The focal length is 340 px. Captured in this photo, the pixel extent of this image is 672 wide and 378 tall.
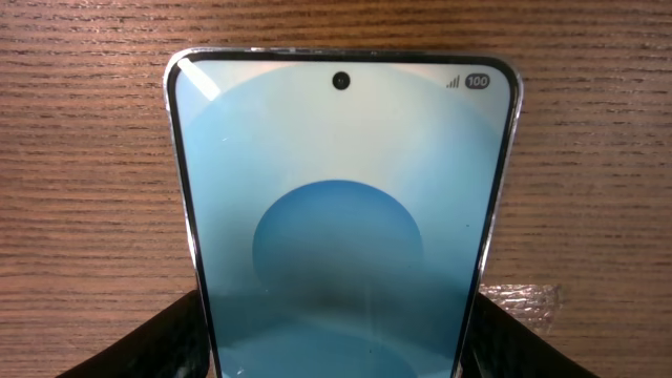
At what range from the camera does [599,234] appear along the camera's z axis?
0.295 feet

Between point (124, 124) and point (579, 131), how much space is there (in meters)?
0.106

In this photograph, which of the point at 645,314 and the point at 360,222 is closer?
the point at 360,222

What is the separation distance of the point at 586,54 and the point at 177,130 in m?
0.087

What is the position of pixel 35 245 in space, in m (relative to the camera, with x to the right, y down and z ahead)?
(-0.081, 0.015, 0.090)

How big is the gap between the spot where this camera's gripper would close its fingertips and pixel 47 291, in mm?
82

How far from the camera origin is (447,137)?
6.8 cm

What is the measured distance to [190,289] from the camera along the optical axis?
3.79 inches

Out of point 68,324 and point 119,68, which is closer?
point 119,68

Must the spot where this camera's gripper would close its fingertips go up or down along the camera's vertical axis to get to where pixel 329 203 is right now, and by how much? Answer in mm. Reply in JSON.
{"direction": "up", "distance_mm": 31}

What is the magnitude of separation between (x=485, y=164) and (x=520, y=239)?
3.2 cm

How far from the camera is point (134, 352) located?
6.1 cm

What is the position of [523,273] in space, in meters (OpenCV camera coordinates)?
(0.052, 0.023, 0.094)

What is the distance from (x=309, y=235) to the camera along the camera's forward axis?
0.075 metres

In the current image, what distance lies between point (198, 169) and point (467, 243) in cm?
6.1

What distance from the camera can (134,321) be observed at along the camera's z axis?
10.1cm

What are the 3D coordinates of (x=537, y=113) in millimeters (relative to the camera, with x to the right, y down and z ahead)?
(46, -17, 77)

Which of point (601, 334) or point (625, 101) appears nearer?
point (625, 101)

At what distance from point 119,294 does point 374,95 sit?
0.297 feet

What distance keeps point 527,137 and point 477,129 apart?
20mm

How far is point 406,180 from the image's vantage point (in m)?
0.071

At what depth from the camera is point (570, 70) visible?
74mm

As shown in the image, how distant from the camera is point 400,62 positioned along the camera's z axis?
0.213ft

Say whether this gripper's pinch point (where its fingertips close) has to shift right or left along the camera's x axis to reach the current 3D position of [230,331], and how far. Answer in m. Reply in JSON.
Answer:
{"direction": "left", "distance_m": 0.025}

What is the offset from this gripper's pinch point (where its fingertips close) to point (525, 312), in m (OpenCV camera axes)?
(0.057, 0.002, 0.005)
